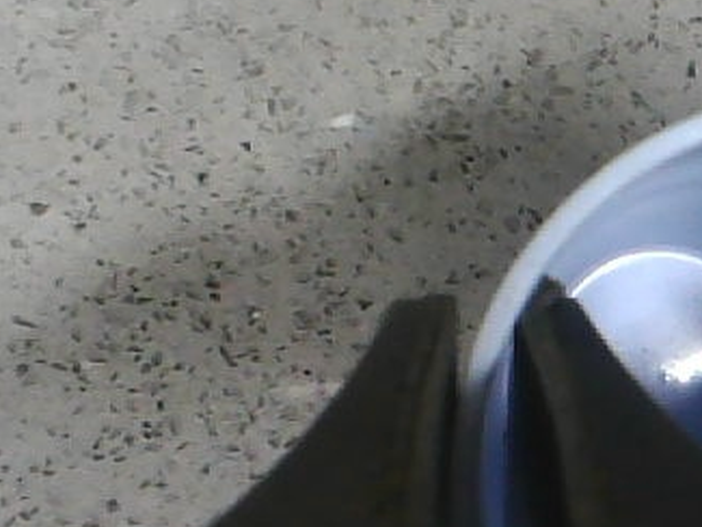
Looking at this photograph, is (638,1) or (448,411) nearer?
(448,411)

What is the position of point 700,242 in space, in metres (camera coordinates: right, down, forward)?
(0.061, -0.003, 0.180)

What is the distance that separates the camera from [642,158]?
0.12 m

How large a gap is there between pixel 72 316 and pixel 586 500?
152mm

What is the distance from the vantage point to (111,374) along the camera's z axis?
0.21 m

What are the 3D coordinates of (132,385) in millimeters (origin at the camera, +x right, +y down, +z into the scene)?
(-41, 22, 213)

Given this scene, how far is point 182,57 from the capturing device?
219mm

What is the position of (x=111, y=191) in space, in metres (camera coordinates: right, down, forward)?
(-0.047, -0.015, 0.217)

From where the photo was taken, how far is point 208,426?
211mm

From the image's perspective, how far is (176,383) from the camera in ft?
0.70

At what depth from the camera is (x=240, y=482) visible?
0.21 m

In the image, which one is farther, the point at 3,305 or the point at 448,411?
the point at 3,305

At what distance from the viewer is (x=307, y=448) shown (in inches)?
3.52

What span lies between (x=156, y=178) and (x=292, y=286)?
3.5 cm

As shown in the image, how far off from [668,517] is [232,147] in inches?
6.07

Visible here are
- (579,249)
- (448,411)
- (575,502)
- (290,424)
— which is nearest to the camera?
(575,502)

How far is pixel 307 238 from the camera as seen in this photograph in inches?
8.42

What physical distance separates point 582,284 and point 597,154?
0.04 m

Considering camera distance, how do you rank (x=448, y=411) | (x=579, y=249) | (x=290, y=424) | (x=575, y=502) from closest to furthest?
(x=575, y=502)
(x=448, y=411)
(x=579, y=249)
(x=290, y=424)

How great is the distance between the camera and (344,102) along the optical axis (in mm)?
216

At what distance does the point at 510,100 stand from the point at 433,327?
0.368ft

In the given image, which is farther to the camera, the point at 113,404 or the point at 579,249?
the point at 113,404

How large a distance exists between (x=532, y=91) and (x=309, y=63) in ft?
0.15
